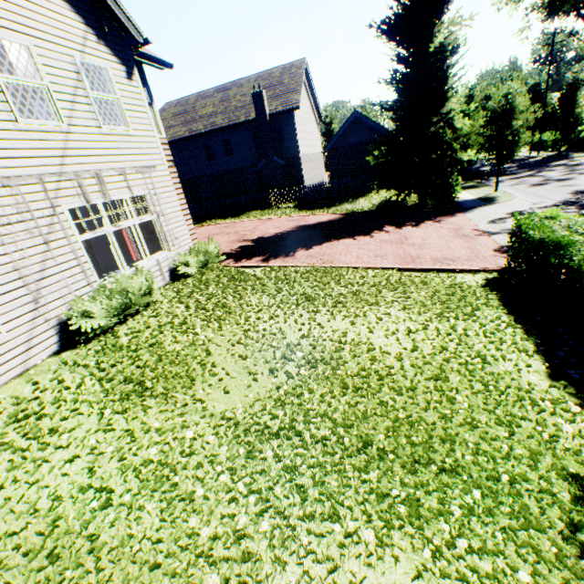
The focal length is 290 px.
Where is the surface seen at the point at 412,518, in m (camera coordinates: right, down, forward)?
(1.28, 2.41, 3.10)

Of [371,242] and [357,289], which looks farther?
[371,242]

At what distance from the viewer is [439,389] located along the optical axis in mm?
4773

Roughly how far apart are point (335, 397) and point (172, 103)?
36361 mm

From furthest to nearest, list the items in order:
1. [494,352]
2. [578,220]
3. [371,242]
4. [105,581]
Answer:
[371,242] > [578,220] > [494,352] > [105,581]

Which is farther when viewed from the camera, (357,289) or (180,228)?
(180,228)

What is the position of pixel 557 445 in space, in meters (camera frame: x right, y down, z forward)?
(3.43, 1.99, 3.78)

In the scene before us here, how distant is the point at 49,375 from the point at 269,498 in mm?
4525

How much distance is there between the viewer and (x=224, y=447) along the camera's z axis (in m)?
4.03

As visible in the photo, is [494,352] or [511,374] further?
[494,352]

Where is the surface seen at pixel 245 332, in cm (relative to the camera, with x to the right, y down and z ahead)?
(-108, 93, 668)

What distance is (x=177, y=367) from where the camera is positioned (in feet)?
18.1

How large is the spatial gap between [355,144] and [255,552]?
25.9 meters

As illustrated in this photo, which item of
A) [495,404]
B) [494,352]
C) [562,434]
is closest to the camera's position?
[562,434]

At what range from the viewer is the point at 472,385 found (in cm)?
480

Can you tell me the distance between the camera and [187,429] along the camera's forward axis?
14.3 ft

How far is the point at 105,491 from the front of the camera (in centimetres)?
360

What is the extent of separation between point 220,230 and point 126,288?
40.3 ft

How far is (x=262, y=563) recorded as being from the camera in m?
2.89

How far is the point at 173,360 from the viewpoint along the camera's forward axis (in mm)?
5551

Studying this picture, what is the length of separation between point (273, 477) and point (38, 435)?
3399mm

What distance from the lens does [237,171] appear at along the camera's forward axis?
2725 centimetres

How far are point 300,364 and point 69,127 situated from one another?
7.60 metres
